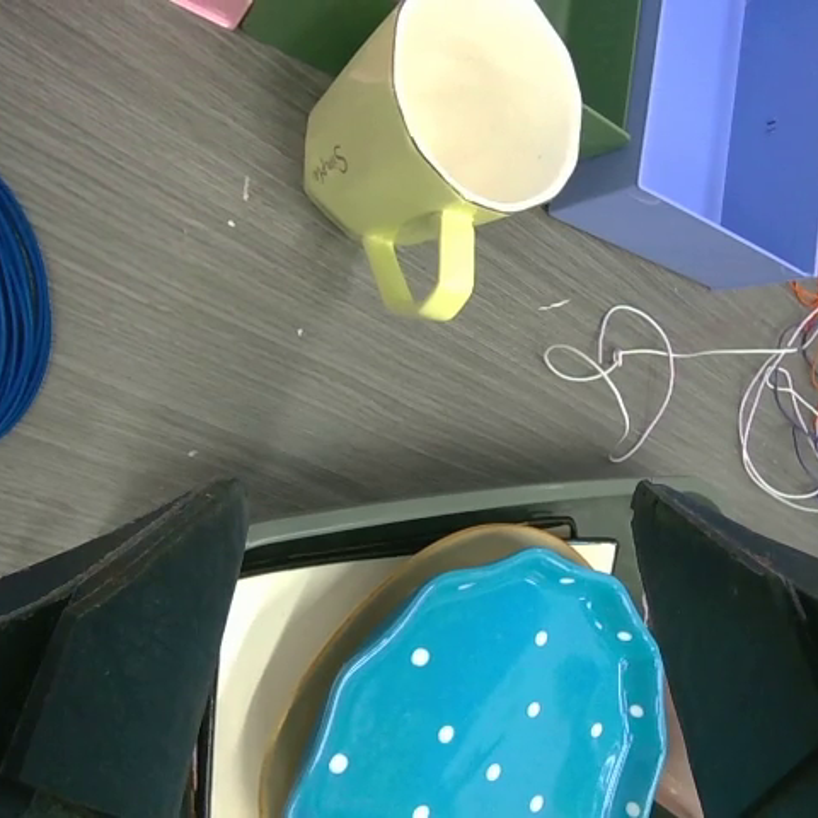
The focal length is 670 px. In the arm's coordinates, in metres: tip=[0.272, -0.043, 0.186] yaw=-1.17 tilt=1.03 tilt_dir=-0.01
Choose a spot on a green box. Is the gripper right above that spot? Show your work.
Green box: pixel (321, 33)
Where the gripper would land: (226, 463)
Gap right in the picture ≈ 0.030 m
Gap up in the picture ≈ 0.186 m
Picture right, in the arm's axes = (cos(yaw), sin(yaw)) = (cos(-1.17), sin(-1.17)) = (0.390, -0.921)
Picture up, in the arm's axes = (-sin(yaw), cos(yaw)) = (0.921, 0.390)
Move = gap right × picture right + gap up × picture up = 0.030 × (0.390, -0.921) + 0.186 × (0.921, 0.390) = (0.183, 0.045) m
Goal = tip + move = (0.272, -0.043) + (0.183, 0.045) = (0.455, 0.002) m
Length of the move = √(0.183² + 0.045²) = 0.188 m
Lined up (within 0.02 m)? 0.188 ≥ 0.02, so no
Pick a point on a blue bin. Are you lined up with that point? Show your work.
Blue bin: pixel (714, 191)
Where the gripper would land: (226, 463)
Gap right in the picture ≈ 0.337 m
Gap up in the picture ≈ 0.184 m
Picture right, in the arm's axes = (cos(yaw), sin(yaw)) = (cos(-1.17), sin(-1.17)) = (0.390, -0.921)
Picture up, in the arm's axes = (-sin(yaw), cos(yaw)) = (0.921, 0.390)
Move = gap right × picture right + gap up × picture up = 0.337 × (0.390, -0.921) + 0.184 × (0.921, 0.390) = (0.301, -0.239) m
Goal = tip + move = (0.272, -0.043) + (0.301, -0.239) = (0.573, -0.282) m
Length of the move = √(0.301² + (-0.239)²) = 0.384 m
Lined up (within 0.02 m)? 0.384 ≥ 0.02, so no
